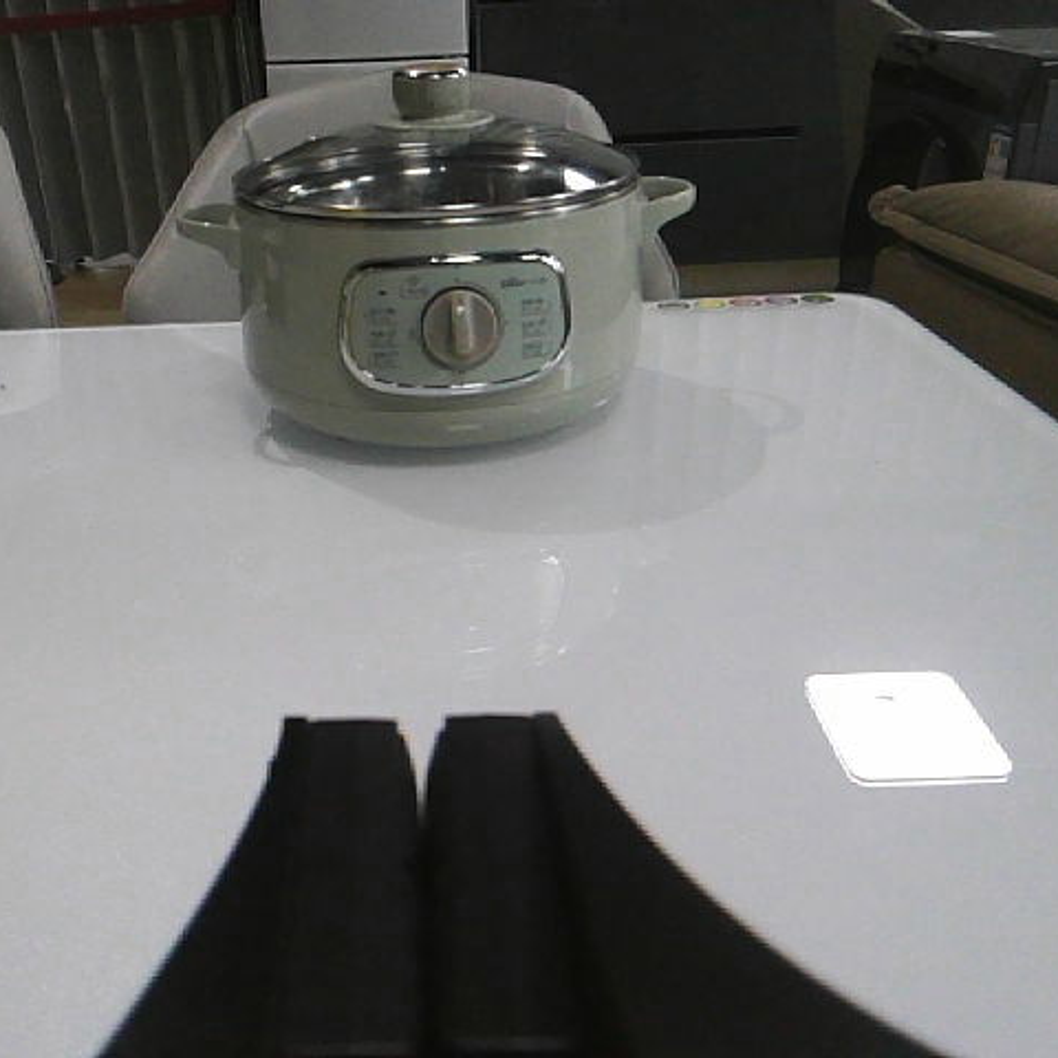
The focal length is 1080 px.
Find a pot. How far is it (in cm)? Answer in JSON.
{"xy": [433, 258], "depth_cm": 54.5}
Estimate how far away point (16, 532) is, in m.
0.558
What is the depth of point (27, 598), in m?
0.499
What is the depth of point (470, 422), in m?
0.581
